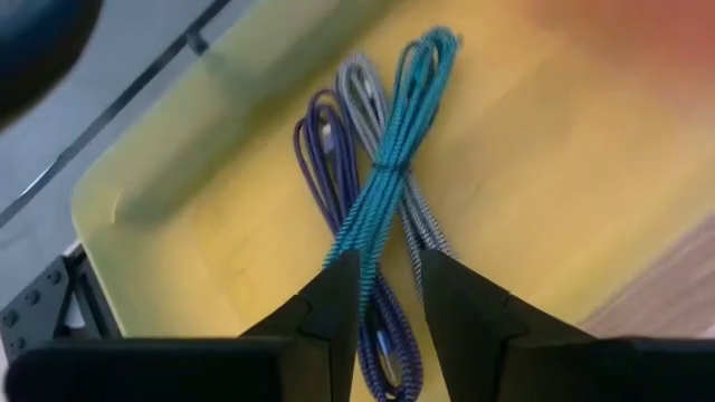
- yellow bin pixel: x=546, y=168
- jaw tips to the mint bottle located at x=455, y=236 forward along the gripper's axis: no mint bottle in view
